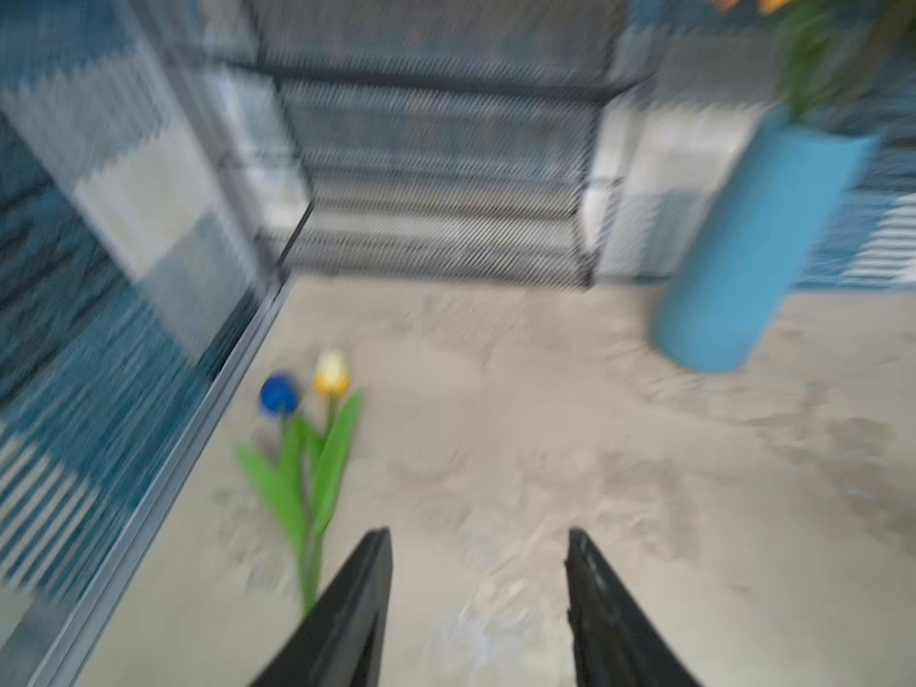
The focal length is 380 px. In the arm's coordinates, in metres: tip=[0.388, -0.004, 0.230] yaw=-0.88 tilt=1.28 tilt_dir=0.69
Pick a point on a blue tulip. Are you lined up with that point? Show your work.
Blue tulip: pixel (279, 396)
Going straight down, the gripper lands at: (470, 684)
Gap right in the picture ≈ -0.177 m
Gap up in the picture ≈ 0.189 m
Picture right, in the arm's axes = (cos(yaw), sin(yaw)) = (cos(-0.88), sin(-0.88)) = (0.637, -0.771)
Picture up, in the arm's axes = (-sin(yaw), cos(yaw)) = (0.771, 0.637)
Move = gap right × picture right + gap up × picture up = -0.177 × (0.637, -0.771) + 0.189 × (0.771, 0.637) = (0.033, 0.257) m
Goal = tip + move = (0.388, -0.004) + (0.033, 0.257) = (0.421, 0.253) m
Length of the move = √(0.033² + 0.257²) = 0.259 m
Lined up (within 0.02 m)? 0.259 ≥ 0.02, so no
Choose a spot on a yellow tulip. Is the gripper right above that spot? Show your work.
Yellow tulip: pixel (331, 370)
Going straight down, the gripper lands at: (470, 684)
Gap right in the picture ≈ -0.136 m
Gap up in the picture ≈ 0.218 m
Picture right, in the arm's axes = (cos(yaw), sin(yaw)) = (cos(-0.88), sin(-0.88)) = (0.637, -0.771)
Picture up, in the arm's axes = (-sin(yaw), cos(yaw)) = (0.771, 0.637)
Move = gap right × picture right + gap up × picture up = -0.136 × (0.637, -0.771) + 0.218 × (0.771, 0.637) = (0.081, 0.244) m
Goal = tip + move = (0.388, -0.004) + (0.081, 0.244) = (0.469, 0.240) m
Length of the move = √(0.081² + 0.244²) = 0.257 m
Lined up (within 0.02 m)? 0.257 ≥ 0.02, so no
